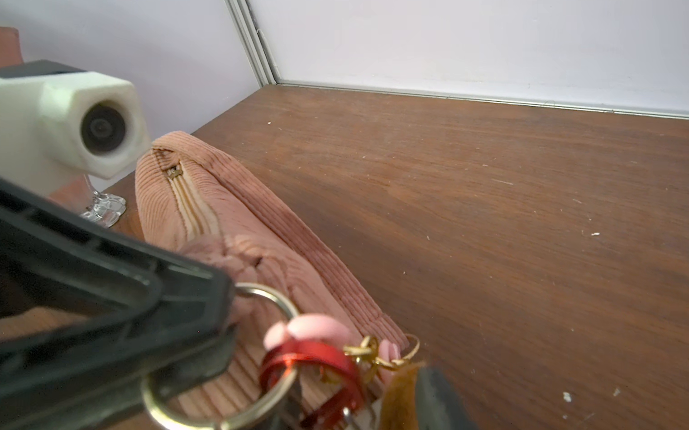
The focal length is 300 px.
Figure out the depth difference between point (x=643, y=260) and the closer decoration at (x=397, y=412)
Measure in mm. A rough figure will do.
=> 142 mm.
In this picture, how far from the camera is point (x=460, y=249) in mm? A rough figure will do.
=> 283 mm.
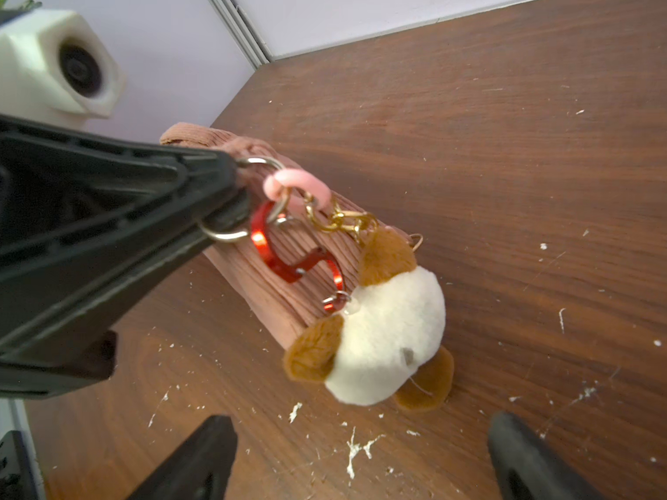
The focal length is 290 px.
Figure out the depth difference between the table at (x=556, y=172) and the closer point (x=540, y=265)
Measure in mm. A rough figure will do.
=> 33 mm.
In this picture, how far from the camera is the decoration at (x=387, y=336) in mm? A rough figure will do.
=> 127 mm.
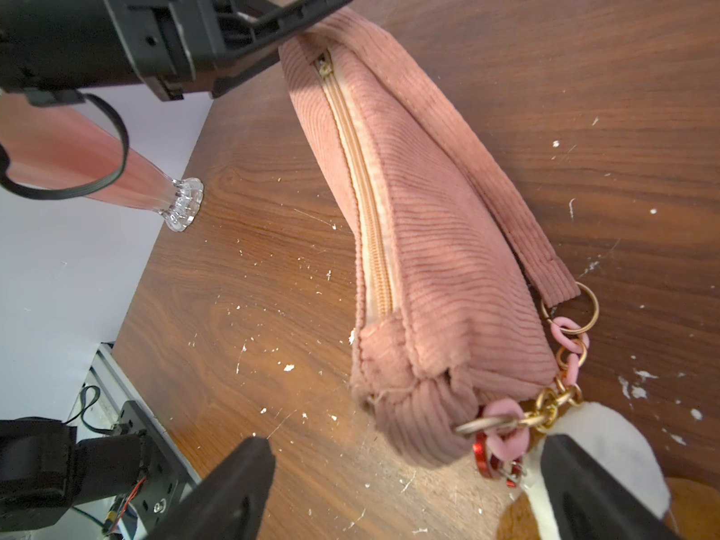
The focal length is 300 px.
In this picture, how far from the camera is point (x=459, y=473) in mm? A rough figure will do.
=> 193 mm.
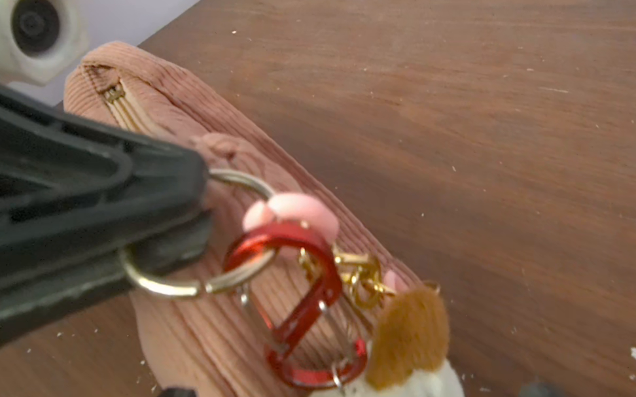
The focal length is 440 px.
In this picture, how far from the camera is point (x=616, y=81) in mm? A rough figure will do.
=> 324 mm.
